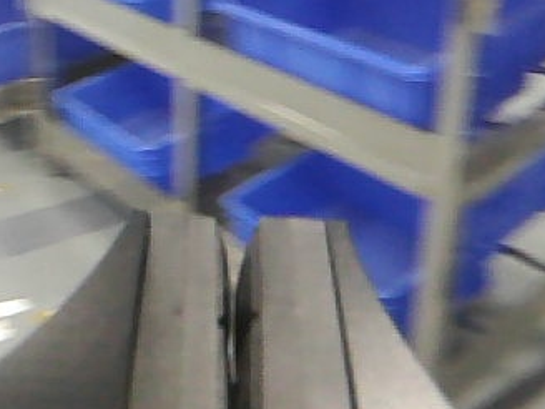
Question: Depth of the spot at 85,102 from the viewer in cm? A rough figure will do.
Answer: 211

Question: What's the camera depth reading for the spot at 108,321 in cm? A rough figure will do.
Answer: 9

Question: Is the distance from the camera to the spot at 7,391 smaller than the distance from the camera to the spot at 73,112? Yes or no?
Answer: yes

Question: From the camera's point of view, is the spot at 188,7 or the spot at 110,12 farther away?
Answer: spot at 110,12

